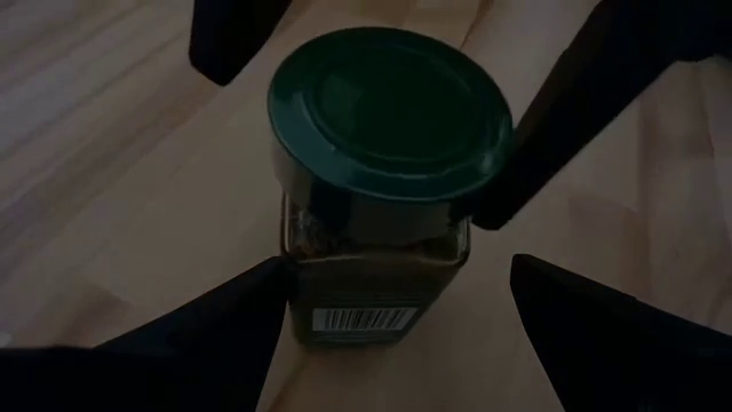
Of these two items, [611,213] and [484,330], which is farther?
[611,213]

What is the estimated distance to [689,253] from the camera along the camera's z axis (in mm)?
197

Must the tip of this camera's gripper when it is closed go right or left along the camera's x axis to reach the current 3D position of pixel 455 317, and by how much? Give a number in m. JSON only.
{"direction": "right", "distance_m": 0.027}

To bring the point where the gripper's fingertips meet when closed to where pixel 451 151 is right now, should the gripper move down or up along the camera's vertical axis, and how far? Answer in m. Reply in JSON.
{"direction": "up", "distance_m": 0.029}

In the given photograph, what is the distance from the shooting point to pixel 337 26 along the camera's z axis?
0.265 m

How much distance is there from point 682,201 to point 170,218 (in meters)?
0.280

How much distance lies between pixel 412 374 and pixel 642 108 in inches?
10.17

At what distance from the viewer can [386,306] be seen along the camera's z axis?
0.101 metres

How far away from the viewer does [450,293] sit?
16.4cm

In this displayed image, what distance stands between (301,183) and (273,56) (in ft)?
0.669

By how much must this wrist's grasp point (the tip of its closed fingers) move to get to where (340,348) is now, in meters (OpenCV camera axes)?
(-0.021, 0.035, 0.034)

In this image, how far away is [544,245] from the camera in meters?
0.186

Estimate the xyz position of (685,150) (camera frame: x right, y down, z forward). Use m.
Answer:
(0.212, -0.040, 0.245)

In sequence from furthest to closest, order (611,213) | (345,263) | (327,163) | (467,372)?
(611,213), (467,372), (345,263), (327,163)

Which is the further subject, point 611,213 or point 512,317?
point 611,213

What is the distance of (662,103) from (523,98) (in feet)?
0.380

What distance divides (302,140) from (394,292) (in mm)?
48

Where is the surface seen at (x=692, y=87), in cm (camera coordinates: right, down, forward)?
(25.7, -9.7, 29.1)

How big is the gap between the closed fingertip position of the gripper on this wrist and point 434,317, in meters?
0.057

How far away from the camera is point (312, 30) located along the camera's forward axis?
0.850 ft

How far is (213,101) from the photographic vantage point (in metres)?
0.208

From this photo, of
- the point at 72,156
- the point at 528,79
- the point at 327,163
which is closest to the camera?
the point at 327,163

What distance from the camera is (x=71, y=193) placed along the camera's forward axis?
164mm

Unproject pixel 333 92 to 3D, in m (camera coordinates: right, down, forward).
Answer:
(-0.006, -0.021, 0.067)

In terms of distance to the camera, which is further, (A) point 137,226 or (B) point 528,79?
(B) point 528,79

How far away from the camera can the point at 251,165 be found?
0.187m

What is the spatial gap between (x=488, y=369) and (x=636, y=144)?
0.190 meters
